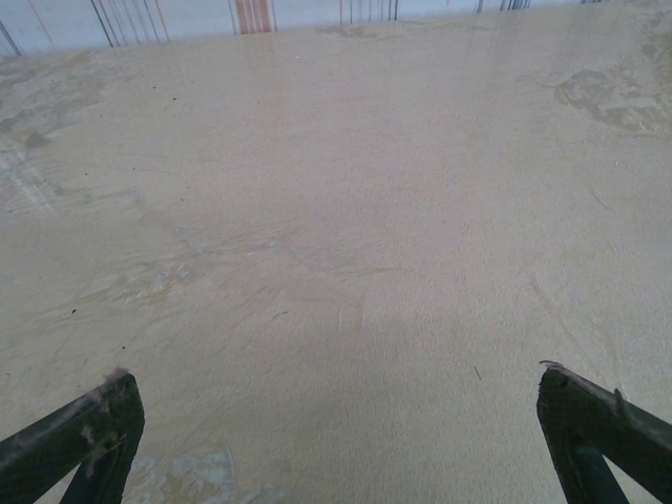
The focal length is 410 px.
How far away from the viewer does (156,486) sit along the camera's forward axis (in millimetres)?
143

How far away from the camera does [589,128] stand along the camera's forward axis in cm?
26.1

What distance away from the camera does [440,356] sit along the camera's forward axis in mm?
170

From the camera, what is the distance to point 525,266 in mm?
197

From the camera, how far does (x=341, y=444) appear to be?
15.0 centimetres

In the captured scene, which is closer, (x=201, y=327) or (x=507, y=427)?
(x=507, y=427)

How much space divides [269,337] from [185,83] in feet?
0.763

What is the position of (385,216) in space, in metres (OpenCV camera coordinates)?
(0.029, -0.017, 0.220)

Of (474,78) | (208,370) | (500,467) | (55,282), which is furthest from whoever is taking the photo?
(474,78)

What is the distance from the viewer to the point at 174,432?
0.507 ft

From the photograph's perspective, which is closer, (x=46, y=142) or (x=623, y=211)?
(x=623, y=211)

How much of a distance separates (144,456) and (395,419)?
0.094 meters

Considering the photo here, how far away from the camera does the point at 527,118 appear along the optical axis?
10.65 inches

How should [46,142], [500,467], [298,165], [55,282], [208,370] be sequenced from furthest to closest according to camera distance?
1. [46,142]
2. [298,165]
3. [55,282]
4. [208,370]
5. [500,467]

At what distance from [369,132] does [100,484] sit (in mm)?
234

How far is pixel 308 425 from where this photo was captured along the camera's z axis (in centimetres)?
15.4

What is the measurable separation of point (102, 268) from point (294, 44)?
0.248 m

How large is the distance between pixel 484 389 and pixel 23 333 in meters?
0.202

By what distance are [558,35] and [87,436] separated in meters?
0.419

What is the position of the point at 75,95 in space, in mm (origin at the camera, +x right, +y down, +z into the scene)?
(-198, -119, 312)

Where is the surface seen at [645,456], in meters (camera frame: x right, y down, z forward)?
(0.049, 0.032, 0.063)

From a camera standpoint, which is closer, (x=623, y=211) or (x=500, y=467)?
(x=500, y=467)

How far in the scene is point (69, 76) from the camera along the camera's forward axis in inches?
13.01
